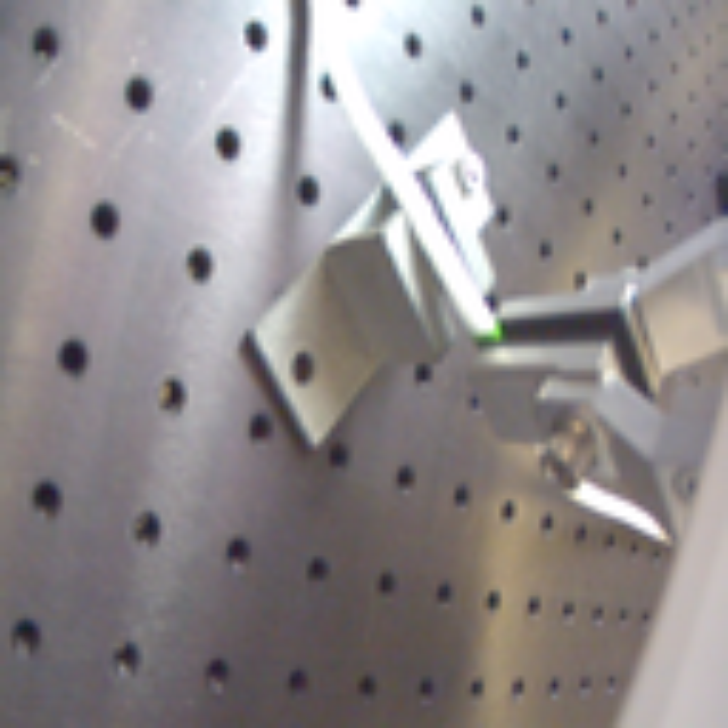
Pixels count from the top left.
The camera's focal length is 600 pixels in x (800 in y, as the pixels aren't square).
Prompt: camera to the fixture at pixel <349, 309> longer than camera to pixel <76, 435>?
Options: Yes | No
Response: Yes

